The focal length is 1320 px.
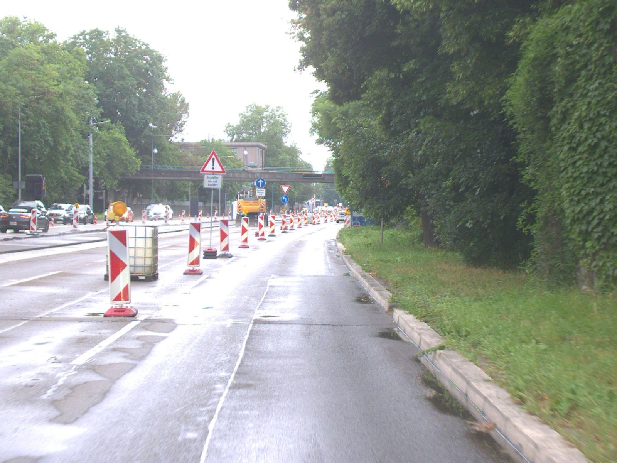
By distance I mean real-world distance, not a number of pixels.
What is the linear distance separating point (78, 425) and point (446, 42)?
19.4 meters

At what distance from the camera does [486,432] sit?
9.04m

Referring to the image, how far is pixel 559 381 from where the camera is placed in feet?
31.0

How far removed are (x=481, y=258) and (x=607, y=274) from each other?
9.16 meters

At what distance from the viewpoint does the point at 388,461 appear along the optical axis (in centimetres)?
796

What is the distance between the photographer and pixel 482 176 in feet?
85.9

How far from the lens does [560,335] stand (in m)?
12.7

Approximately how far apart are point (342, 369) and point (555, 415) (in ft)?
13.2

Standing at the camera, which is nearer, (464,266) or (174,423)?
(174,423)

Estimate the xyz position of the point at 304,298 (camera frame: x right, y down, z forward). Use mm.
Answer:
(-65, 1094, 21672)

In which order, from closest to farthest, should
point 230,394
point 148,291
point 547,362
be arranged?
point 547,362 → point 230,394 → point 148,291

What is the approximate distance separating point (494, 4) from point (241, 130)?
20949mm

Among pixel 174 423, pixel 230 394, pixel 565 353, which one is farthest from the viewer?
pixel 565 353

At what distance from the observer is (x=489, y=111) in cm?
2812

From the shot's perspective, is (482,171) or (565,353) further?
(482,171)

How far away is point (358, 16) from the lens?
88.8ft

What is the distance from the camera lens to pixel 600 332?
13.3 meters

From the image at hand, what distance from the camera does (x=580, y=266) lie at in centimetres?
1982

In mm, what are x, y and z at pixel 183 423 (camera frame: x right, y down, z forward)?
(-877, 1339, 9295)

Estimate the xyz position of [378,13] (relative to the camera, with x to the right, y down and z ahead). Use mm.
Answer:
(1452, -4528, 27624)

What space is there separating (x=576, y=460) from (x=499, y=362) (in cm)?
456

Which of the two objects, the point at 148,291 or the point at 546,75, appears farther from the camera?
the point at 148,291

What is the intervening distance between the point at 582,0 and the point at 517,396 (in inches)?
465
